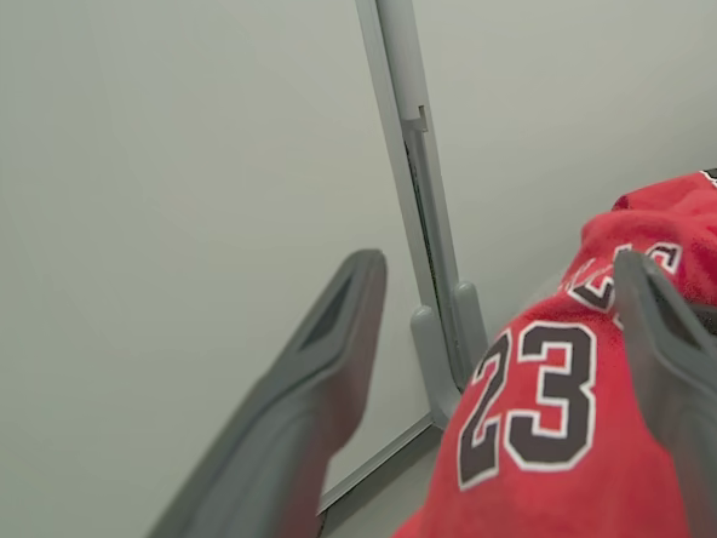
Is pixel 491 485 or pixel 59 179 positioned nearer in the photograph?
pixel 491 485

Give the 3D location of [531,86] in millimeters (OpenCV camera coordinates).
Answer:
(248, -268, 828)

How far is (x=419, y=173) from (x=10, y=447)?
0.49 meters

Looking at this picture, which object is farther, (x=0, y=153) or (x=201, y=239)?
(x=201, y=239)

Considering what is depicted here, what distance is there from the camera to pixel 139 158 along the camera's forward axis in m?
0.59

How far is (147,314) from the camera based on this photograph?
629 millimetres

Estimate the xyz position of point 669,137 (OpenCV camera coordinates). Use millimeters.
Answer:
(598, -256, 1045)

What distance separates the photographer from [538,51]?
0.82 meters

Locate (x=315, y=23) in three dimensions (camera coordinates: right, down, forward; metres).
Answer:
(-0.045, -0.261, 0.646)

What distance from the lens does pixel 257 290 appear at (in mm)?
684

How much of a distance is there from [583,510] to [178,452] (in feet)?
2.10

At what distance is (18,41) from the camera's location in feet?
1.72

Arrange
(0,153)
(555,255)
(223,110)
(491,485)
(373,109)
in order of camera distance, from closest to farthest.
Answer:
(491,485)
(0,153)
(223,110)
(373,109)
(555,255)

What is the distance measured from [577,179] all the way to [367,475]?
563mm

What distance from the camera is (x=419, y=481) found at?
86.4 centimetres

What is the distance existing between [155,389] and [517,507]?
1.968ft

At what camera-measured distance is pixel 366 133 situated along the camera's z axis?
712 millimetres

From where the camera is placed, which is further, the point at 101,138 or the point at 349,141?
the point at 349,141

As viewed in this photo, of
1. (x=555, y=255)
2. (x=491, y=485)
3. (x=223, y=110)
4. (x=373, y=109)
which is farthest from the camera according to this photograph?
(x=555, y=255)

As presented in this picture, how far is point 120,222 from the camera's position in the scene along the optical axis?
0.60 meters

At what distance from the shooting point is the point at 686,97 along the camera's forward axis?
41.15 inches

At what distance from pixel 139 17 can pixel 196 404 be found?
0.38 metres
